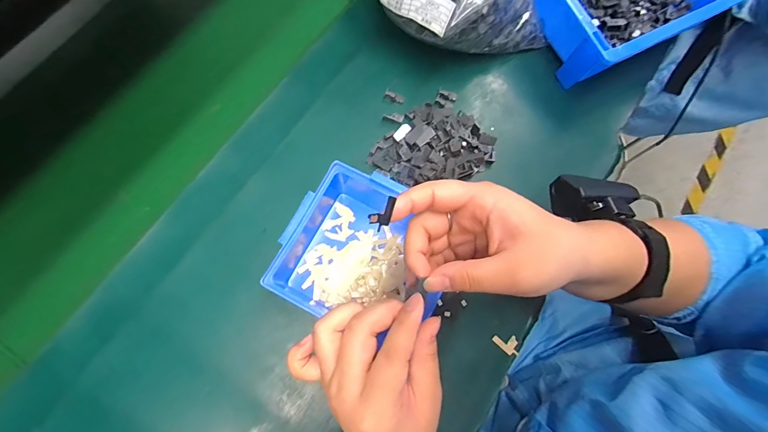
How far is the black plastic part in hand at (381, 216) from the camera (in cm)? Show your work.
Edge pixels: (369, 223), (396, 198)
Actual span ≈ 2.3 cm
Apparent span = √((396 - 369)² + (223 - 198)²) = 37 px
Focal length ≈ 350 px
Depth = focal length · actual span / apparent span = 350 · 2.3 / 37 = 21.8 cm
